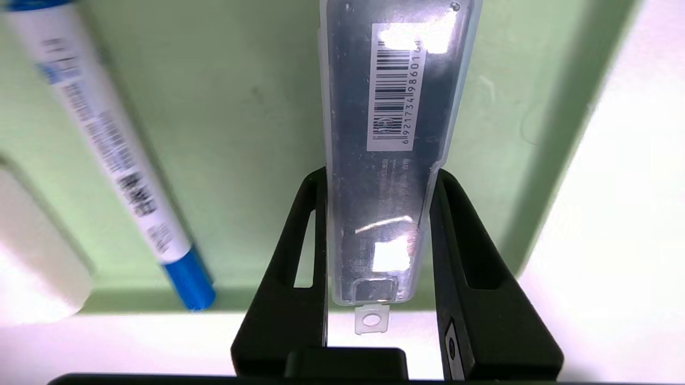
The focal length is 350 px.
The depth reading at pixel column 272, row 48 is 114mm.
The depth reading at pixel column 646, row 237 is 165mm.
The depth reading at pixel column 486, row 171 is 142mm.
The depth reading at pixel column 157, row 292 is 190mm.
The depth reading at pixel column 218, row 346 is 233mm.
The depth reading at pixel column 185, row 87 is 121mm.
